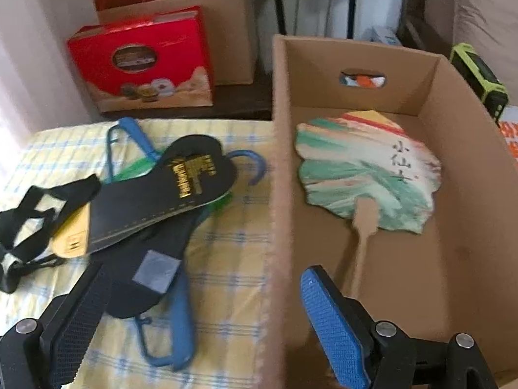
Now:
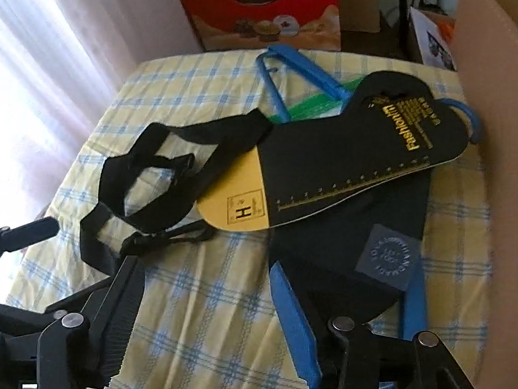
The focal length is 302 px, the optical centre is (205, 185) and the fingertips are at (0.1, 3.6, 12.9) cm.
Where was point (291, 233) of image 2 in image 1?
[97, 257]
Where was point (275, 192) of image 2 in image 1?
[93, 232]
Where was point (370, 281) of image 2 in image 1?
[141, 287]
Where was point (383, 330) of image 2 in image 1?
[152, 321]
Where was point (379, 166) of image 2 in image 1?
[158, 210]
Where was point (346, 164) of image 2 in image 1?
[138, 210]
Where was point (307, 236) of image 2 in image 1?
[110, 259]
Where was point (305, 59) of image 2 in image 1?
[139, 131]
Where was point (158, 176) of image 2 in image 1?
[35, 224]
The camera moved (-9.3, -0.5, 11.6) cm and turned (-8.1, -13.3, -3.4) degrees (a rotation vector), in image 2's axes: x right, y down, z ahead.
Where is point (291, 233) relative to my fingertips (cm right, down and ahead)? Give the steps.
Same point in image 1: (97, 257)
Lens distortion: too large to triangulate
Depth by eye ≈ 18.0 cm
Right of the camera ≈ 5.3 cm
Down from the camera ≈ 3.0 cm
From the fingertips = (right, down, depth) − fingertips = (5.3, 3.0, 18.0) − (0.1, 3.6, 12.9) = (5.2, -0.6, 5.1) cm
Between the fingers? no
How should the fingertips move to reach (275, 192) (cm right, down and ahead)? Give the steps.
Same point in image 1: (93, 232)
Lens distortion: too large to triangulate
Depth by eye ≈ 20.0 cm
Right of the camera = (x − centre x) × depth ÷ focal length = (275 − 205) × 20.0 ÷ 302 = 4.6 cm
Down from the camera = (y − centre y) × depth ÷ focal length = (192 − 185) × 20.0 ÷ 302 = 0.5 cm
From the fingertips = (right, down, depth) − fingertips = (4.6, 0.5, 20.0) − (0.1, 3.6, 12.9) = (4.5, -3.1, 7.1) cm
Between the fingers? no
